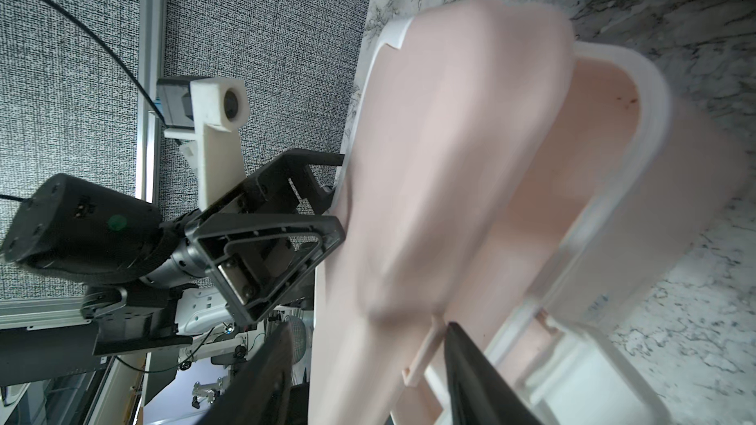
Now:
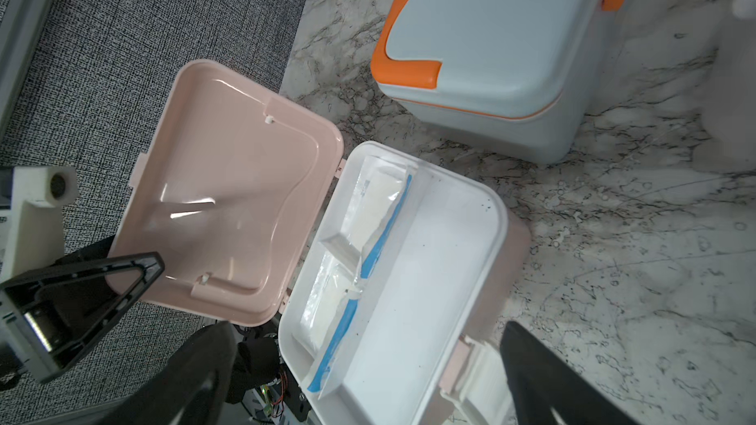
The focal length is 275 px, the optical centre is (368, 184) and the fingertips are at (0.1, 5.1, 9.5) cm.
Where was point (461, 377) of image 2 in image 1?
[536, 371]
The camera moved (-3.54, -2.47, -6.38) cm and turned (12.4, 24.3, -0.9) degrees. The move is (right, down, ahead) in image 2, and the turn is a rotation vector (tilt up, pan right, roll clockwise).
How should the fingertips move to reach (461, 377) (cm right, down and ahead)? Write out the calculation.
Same point in image 1: (536, 371)
Lens distortion: small, but non-square pixels can throw off triangulation
Depth by eye ≈ 17.9 cm
Right of the camera ≈ 6.1 cm
Down from the camera ≈ 11.8 cm
From the fingertips = (right, down, depth) - fingertips = (6.1, 11.8, 17.9) - (0.1, 5.1, 9.5) = (6.0, 6.7, 8.4) cm
Between the fingers? no
